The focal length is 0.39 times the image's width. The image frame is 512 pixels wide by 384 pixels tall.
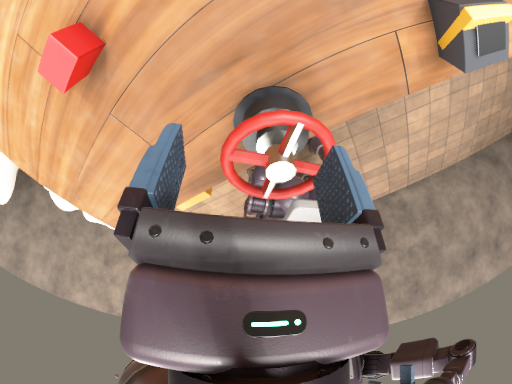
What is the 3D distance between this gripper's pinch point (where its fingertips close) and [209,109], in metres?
0.121

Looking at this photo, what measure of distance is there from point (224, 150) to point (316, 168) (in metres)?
0.090

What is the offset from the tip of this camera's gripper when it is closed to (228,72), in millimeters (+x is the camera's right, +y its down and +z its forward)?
(-28, -97, 48)

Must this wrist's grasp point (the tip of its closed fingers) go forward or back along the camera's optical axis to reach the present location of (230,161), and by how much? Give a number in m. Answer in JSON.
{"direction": "forward", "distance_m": 0.049}

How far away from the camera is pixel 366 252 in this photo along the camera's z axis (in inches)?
2.69

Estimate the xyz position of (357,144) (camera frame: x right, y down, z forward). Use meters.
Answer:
(0.699, -0.327, 1.226)

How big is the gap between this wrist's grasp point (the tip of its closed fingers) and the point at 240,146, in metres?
0.137

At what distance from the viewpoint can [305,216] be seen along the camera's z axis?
0.778 meters

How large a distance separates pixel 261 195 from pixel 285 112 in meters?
0.101

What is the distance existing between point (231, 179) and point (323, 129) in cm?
9.8

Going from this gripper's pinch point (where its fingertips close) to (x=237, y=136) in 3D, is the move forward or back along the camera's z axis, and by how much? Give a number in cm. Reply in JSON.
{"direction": "forward", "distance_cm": 2.5}

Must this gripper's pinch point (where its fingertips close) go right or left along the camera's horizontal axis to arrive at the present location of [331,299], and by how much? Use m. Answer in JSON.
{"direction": "right", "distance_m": 0.024}

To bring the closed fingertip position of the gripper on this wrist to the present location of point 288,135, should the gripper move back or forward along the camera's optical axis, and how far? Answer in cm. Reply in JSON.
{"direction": "forward", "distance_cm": 2.8}

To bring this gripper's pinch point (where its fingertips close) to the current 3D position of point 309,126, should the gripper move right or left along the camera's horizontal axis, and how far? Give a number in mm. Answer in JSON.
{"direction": "right", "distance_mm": 42}

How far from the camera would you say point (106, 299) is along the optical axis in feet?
4.251

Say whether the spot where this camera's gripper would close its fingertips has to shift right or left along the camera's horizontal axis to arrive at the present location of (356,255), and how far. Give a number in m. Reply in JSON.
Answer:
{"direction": "right", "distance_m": 0.038}

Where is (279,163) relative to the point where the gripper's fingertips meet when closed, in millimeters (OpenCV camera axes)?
(20, 0, 40)

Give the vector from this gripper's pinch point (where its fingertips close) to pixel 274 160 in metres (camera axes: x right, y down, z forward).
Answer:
(0.016, -0.003, 0.042)

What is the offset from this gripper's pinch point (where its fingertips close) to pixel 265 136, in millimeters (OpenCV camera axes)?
(9, -29, 60)

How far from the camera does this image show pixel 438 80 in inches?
6.06
